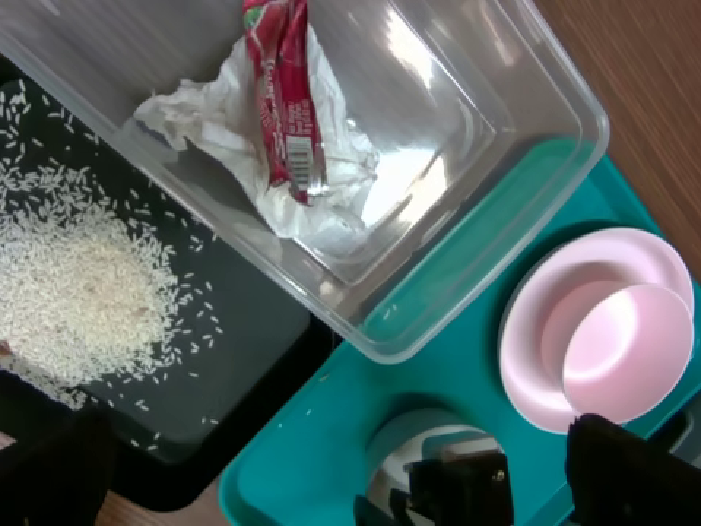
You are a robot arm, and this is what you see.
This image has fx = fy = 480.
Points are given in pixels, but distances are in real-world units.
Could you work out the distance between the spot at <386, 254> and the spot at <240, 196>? 11.7 cm
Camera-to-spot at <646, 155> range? 38.8 cm
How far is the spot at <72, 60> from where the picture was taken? 27.2 cm
